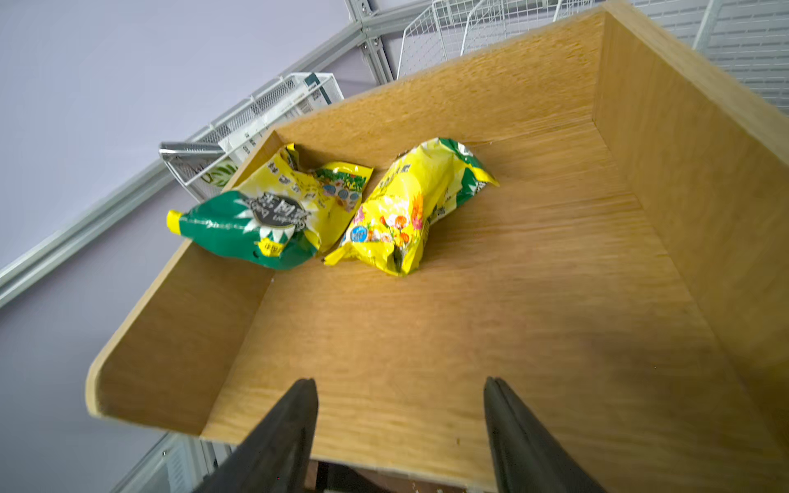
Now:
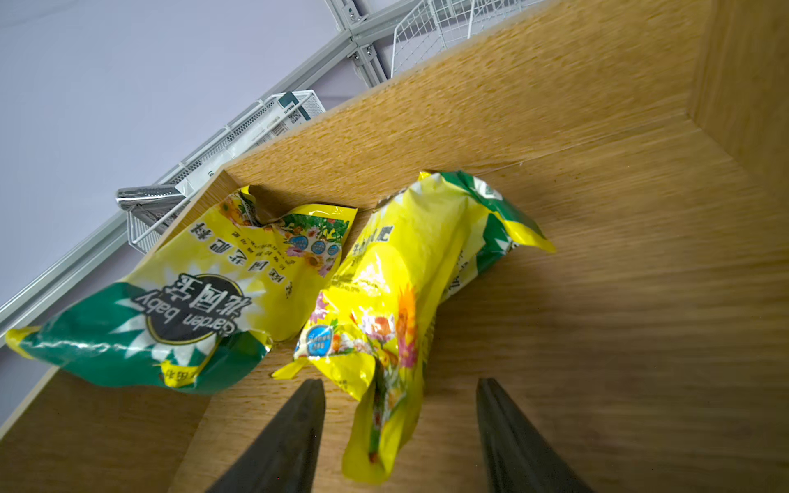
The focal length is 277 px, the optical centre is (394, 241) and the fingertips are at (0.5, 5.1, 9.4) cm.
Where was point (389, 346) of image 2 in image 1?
[405, 230]
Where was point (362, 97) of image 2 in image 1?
[387, 86]
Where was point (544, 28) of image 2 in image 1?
[507, 56]
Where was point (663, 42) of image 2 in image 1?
[575, 73]
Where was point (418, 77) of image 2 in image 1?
[426, 77]
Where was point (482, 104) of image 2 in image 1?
[467, 99]
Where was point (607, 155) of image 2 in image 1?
[543, 140]
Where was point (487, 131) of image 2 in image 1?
[470, 118]
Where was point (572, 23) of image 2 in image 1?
[523, 55]
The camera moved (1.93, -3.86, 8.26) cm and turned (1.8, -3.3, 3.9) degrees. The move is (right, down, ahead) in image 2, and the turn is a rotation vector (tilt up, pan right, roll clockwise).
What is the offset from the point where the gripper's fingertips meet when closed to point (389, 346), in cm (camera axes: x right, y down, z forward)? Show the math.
In image 1: (405, 230)
Lens distortion: small, but non-square pixels can throw off triangulation
Estimated depth ≈ 8.9 cm
Right of the camera ≈ -0.2 cm
Down from the camera ≈ 3.1 cm
Offset = (right, down, depth) − fingertips = (-0.2, 3.1, 8.9) − (0.5, 5.1, 9.4) = (-0.7, -2.0, -0.5) cm
Is that point where the fingertips would close? no
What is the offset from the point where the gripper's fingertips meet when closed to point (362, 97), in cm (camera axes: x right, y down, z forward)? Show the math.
In image 1: (387, 86)
Lens distortion: small
Corrected for the turn = (387, 86) rotated by (-1.8, 3.3, -3.9) degrees = (393, 98)
Shift in x = 393 − 362 = 31 px
Pixels from centre = 393 − 394 = -1 px
Depth = (focal length × move right − pixels from centre × move ahead) / shift = (277 × 1.93 − (-1) × 8.26) / 31 = (534.61 − (-8.26)) / 31 = 542.87 / 31 = 17.5 cm
Right of the camera ≈ -2.1 cm
Down from the camera ≈ -8.5 cm
Offset = (right, down, depth) − fingertips = (-2.1, -8.5, 17.5) − (0.5, 5.1, 9.4) = (-2.6, -13.6, 8.1) cm
Is that point where the fingertips would close? no
